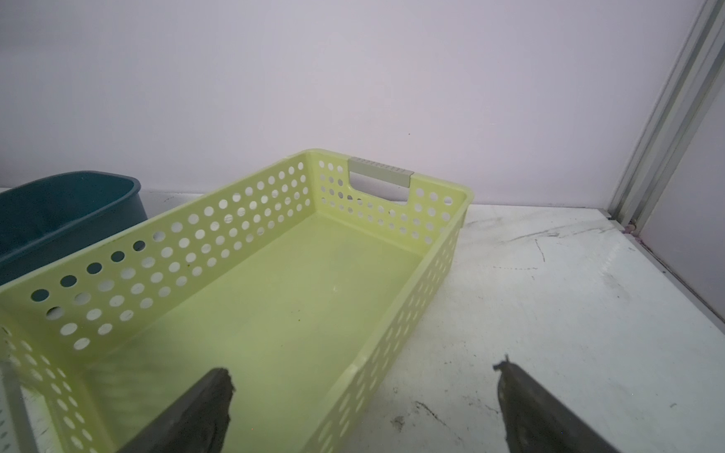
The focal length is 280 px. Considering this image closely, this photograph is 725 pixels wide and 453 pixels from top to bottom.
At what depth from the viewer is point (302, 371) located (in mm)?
208

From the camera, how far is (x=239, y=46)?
0.361 m

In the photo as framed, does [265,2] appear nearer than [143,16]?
Yes

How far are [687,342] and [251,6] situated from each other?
1.729 feet

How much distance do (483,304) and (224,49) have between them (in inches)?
16.70

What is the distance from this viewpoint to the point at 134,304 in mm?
228

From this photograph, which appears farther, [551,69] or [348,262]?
[551,69]

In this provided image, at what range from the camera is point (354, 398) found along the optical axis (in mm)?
143

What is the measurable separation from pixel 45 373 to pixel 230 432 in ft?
0.384

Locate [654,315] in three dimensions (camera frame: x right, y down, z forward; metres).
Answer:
(0.247, 0.070, 0.242)

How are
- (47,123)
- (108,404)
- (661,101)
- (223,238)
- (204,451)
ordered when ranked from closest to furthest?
(204,451), (108,404), (223,238), (661,101), (47,123)

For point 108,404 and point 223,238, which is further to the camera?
point 223,238

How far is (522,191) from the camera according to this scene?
1.355ft

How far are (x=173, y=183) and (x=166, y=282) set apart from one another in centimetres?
30.8

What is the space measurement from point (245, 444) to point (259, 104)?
0.372 meters

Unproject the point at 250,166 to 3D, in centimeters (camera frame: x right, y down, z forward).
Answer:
(-18.0, -9.1, 44.6)

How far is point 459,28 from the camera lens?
32.3 cm

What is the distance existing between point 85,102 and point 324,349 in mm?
533

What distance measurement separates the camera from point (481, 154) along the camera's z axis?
0.393 meters

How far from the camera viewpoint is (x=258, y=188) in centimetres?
30.3

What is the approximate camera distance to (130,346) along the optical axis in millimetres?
227

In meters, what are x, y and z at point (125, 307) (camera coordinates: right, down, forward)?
(-0.189, 0.060, 0.223)

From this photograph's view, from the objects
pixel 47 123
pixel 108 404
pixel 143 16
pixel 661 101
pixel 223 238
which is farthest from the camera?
pixel 47 123
